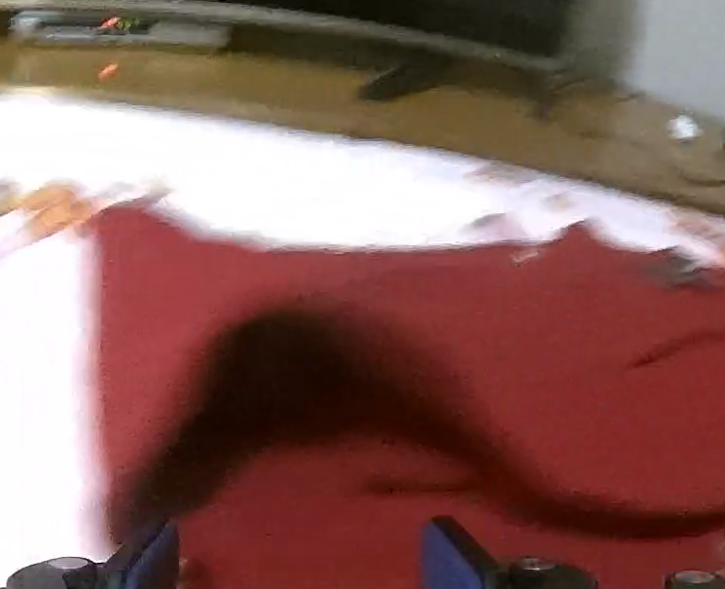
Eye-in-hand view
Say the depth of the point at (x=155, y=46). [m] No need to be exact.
0.79 m

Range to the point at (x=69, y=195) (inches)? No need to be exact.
12 in

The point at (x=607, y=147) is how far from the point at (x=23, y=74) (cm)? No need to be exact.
65 cm

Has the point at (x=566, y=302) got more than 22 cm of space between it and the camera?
yes

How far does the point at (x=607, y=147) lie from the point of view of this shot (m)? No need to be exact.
0.79 m

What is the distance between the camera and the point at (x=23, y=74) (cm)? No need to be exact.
70 cm

